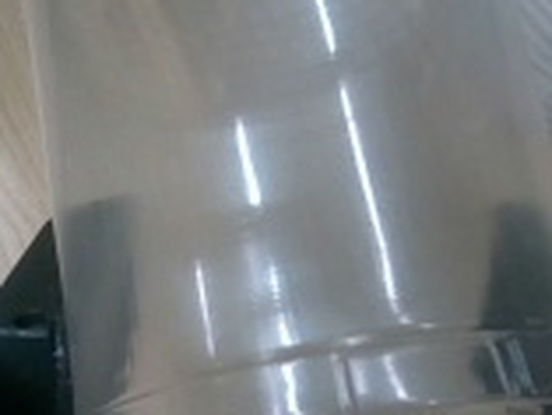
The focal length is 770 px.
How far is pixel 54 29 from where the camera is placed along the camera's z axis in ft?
0.269

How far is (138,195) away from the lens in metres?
0.073

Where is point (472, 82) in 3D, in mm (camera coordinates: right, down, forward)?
(19, -12, 77)

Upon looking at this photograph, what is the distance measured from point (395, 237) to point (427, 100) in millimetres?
14

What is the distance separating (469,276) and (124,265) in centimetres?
3.2

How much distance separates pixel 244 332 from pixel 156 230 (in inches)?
0.52

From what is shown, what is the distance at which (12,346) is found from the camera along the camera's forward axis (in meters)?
0.074

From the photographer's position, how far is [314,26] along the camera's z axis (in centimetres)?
7.2

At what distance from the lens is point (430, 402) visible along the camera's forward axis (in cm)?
6.5

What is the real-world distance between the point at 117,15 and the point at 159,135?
0.014m

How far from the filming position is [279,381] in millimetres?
64

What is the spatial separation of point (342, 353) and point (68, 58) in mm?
42

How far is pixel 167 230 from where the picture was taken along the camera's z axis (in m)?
0.071

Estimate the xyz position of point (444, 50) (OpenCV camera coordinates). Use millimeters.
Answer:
(16, -15, 76)

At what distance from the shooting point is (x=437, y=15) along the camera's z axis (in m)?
0.077

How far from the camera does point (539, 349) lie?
7.1cm

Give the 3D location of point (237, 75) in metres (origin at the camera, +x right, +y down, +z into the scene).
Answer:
(-0.004, -0.012, 0.072)
